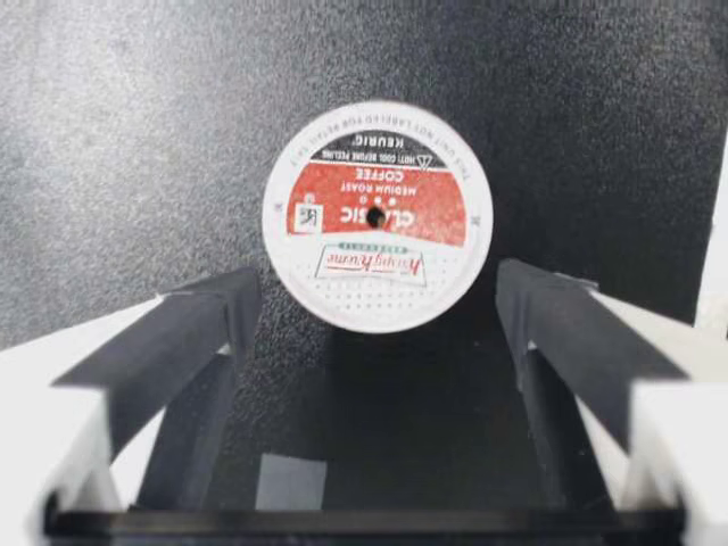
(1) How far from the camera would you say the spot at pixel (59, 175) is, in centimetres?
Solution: About 20.0 centimetres
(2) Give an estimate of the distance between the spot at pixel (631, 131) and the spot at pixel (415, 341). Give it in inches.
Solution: About 3.2 inches
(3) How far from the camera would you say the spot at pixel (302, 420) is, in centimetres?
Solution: About 20.4 centimetres
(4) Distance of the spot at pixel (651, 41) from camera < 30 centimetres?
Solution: Yep
